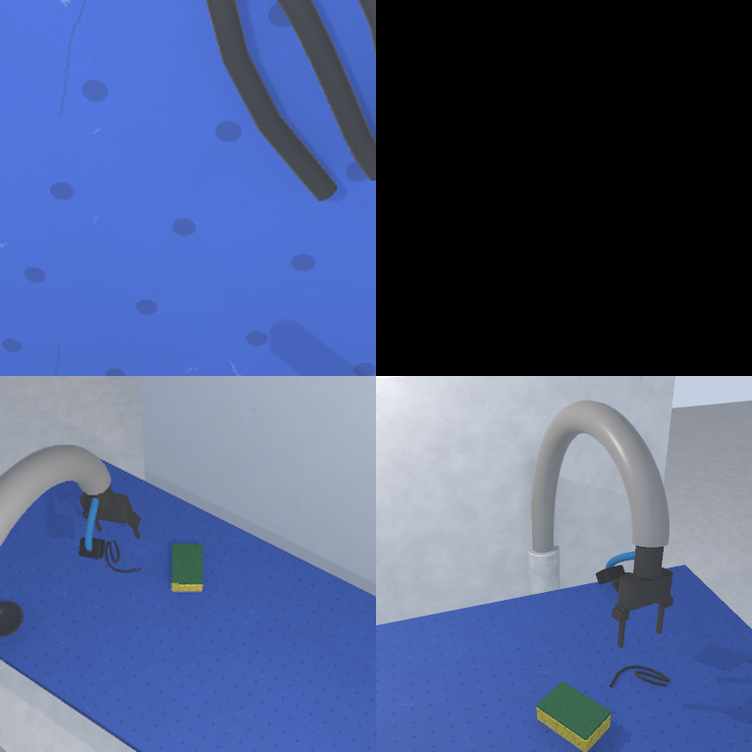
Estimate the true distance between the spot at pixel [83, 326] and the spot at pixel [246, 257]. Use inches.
roughly 2.0 inches
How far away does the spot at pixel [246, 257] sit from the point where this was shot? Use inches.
roughly 9.1 inches
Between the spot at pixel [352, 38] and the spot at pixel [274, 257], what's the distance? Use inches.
roughly 2.5 inches
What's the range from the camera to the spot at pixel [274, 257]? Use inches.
roughly 9.1 inches
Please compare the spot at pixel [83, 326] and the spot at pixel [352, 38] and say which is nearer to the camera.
the spot at pixel [352, 38]
